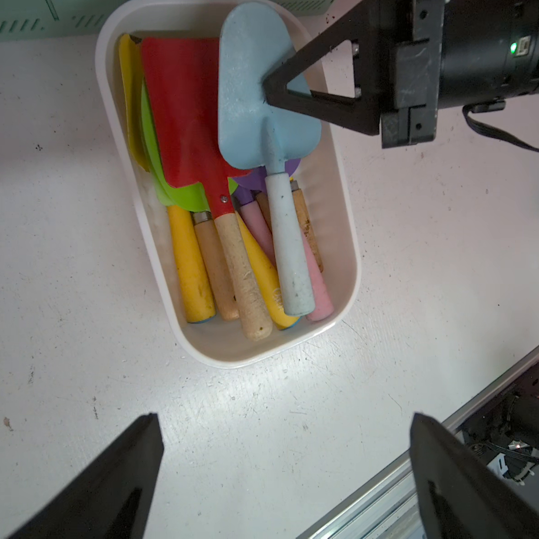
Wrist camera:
Input: Moving the center of a region of interest from the red shovel @ column 179, row 63 over to the pale blue shovel @ column 264, row 135, is the horizontal move to the left or right?
Output: right
Input: After rotating the image a quarter turn to the left, would the pale blue shovel @ column 264, row 135 sit above or below the red shovel @ column 179, row 63?
Output: above
